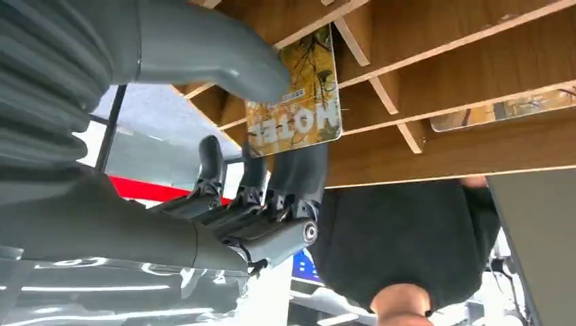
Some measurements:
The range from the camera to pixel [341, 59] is 0.116 m.
